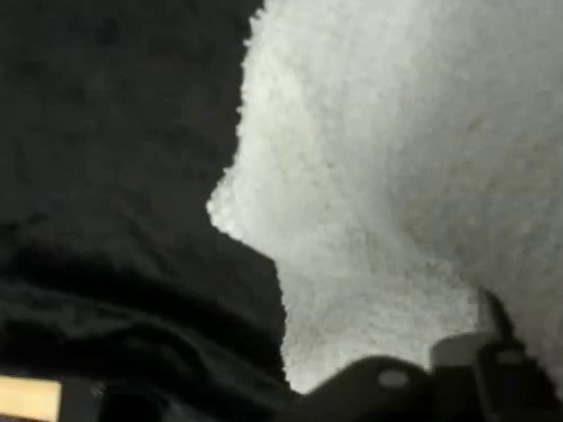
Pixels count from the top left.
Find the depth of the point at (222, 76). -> ~34.4cm
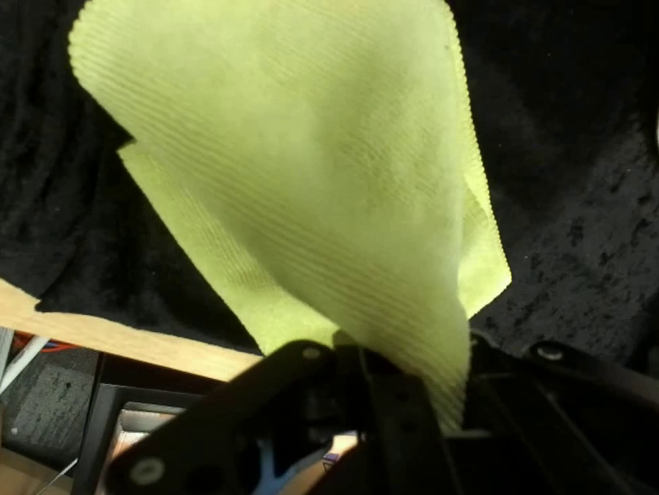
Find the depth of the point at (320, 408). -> ~11.9cm
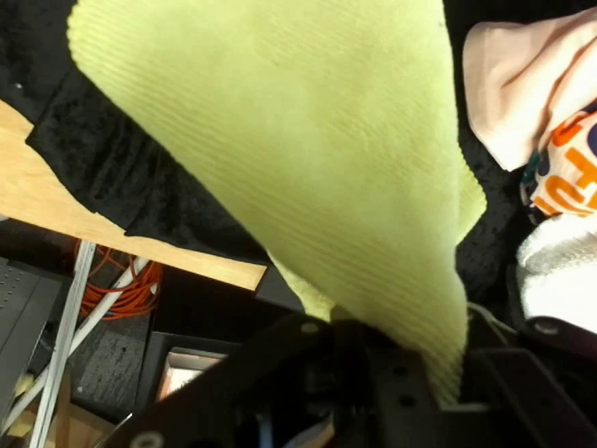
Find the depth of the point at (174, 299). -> ~106.0cm
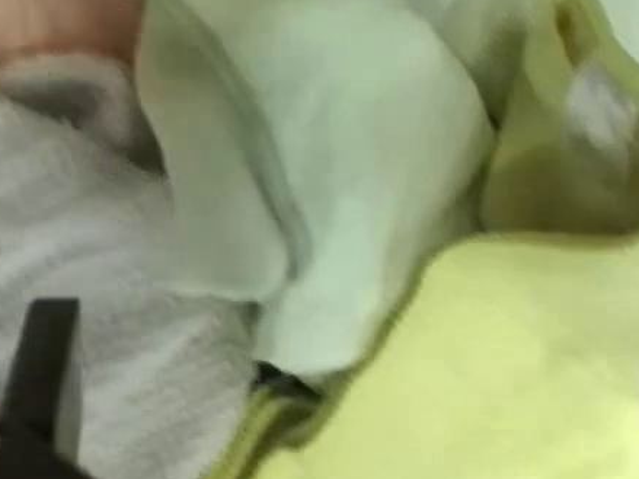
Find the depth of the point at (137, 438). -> ~29.0cm
